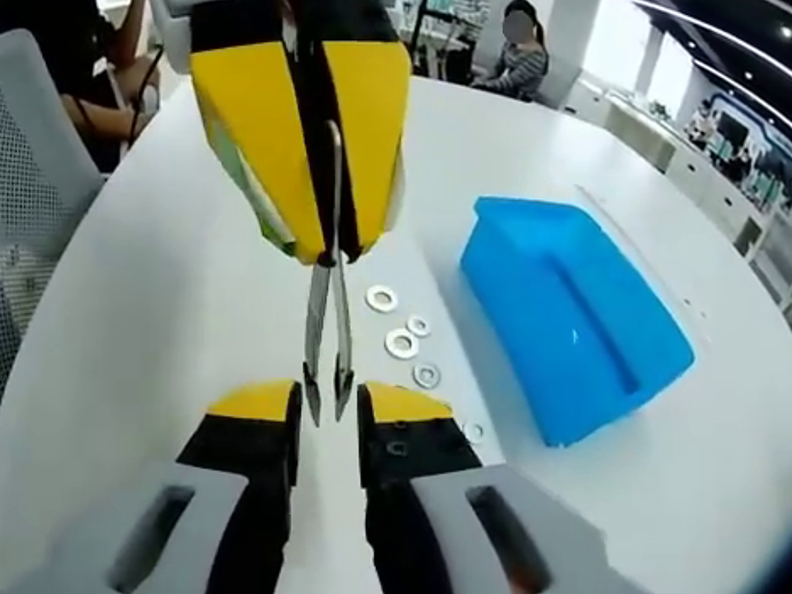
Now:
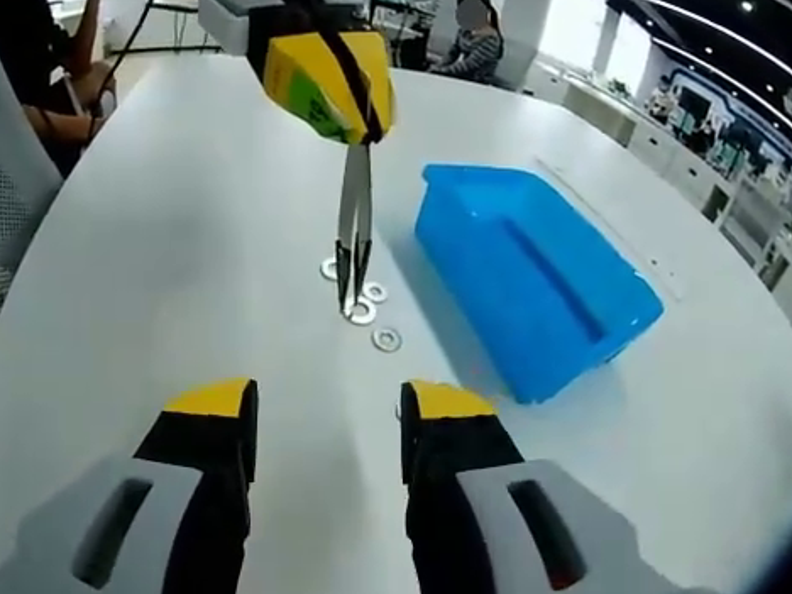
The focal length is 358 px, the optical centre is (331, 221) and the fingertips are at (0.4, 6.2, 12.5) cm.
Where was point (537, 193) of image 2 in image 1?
[582, 230]
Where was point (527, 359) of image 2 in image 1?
[560, 402]
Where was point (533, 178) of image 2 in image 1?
[579, 213]
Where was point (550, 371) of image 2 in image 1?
[581, 415]
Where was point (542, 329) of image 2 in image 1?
[577, 371]
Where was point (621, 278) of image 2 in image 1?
[656, 320]
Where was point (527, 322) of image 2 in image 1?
[563, 363]
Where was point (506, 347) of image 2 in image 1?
[543, 391]
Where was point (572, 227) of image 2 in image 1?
[614, 266]
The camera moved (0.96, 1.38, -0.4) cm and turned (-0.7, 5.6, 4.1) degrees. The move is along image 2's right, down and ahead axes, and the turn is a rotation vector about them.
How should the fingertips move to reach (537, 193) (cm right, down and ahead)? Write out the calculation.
Same point in image 1: (582, 230)
Lens distortion: too large to triangulate
Depth by eye ≈ 26.7 cm
Right of the camera ≈ 17.4 cm
Down from the camera ≈ -2.4 cm
Offset = (right, down, depth) - fingertips = (17.4, -2.4, 26.7) - (0.4, 6.2, 12.5) = (17.0, -8.6, 14.2) cm
Would closing now pinch that exact spot? no
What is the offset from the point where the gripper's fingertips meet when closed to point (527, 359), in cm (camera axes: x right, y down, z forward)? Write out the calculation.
Same point in image 1: (560, 402)
Lens distortion: too large to triangulate
Depth by eye ≈ 15.2 cm
Right of the camera ≈ 9.9 cm
Down from the camera ≈ 7.0 cm
Offset = (right, down, depth) - fingertips = (9.9, 7.0, 15.2) - (0.4, 6.2, 12.5) = (9.5, 0.8, 2.7) cm
Would closing now pinch that exact spot? no
